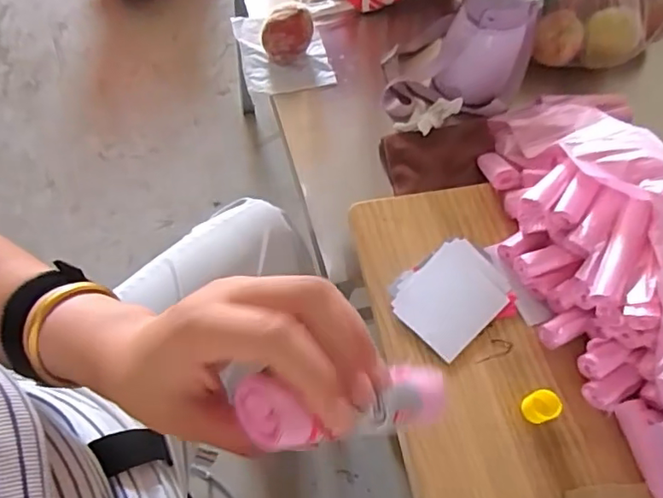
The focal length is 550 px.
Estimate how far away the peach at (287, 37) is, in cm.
84.9
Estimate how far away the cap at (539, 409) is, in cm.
58.1
